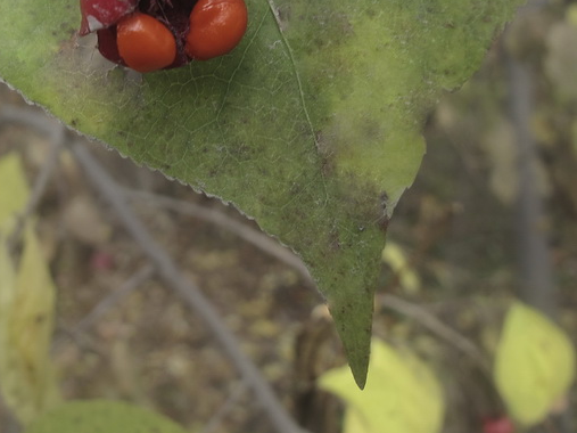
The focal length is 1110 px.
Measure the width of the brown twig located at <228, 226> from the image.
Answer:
0.3 centimetres
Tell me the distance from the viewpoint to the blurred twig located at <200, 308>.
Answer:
24.9 centimetres
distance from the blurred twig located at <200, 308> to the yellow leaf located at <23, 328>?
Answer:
4.6 centimetres
